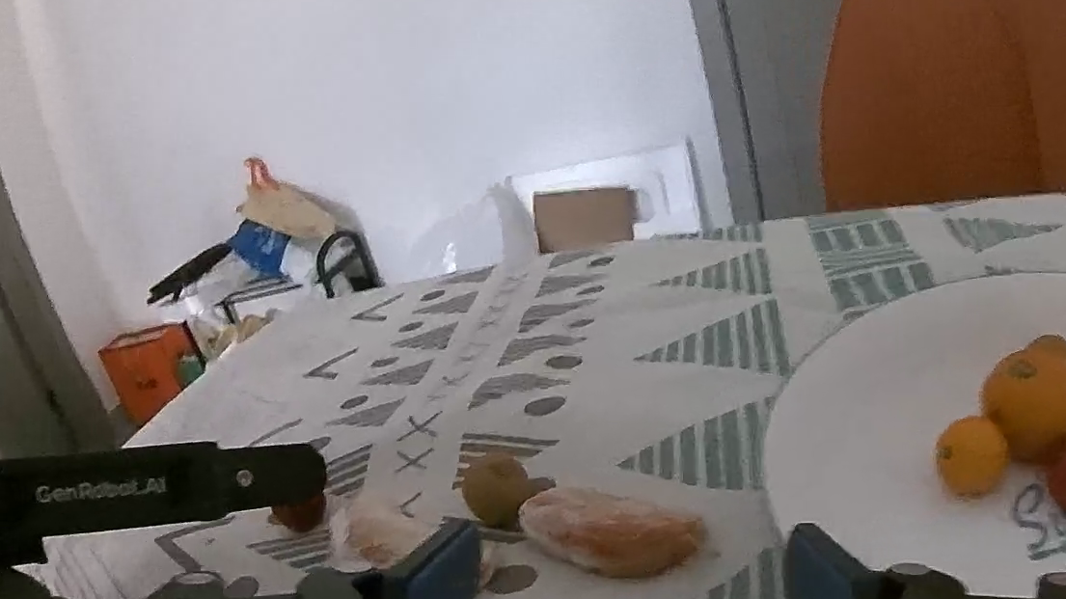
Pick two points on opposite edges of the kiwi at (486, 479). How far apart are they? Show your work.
Actual span ≈ 2.5 cm
Edges: (468, 465), (520, 506)
Span in the image = √((520 − 468)² + (506 − 465)²) = 66 px
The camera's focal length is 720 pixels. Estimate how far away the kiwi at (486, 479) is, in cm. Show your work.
Depth = focal length × actual span ÷ span in the image = 720 × 2.5 ÷ 66 = 27.3 cm
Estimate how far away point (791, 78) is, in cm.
148.9
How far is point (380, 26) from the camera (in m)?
1.565
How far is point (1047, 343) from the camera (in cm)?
23.2
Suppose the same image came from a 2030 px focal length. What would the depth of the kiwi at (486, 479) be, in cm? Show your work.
Depth = focal length × actual span ÷ span in the image = 2030 × 2.5 ÷ 66 = 76.9 cm
